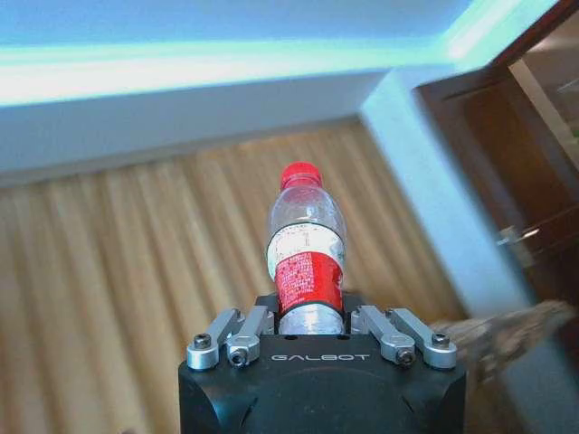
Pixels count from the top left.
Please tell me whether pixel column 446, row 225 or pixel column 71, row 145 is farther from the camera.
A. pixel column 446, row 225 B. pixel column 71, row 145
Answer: A. pixel column 446, row 225
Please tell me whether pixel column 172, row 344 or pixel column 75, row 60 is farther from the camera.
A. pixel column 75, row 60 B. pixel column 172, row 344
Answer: B. pixel column 172, row 344
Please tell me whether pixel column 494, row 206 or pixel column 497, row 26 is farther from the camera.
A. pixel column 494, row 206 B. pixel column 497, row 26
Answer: B. pixel column 497, row 26
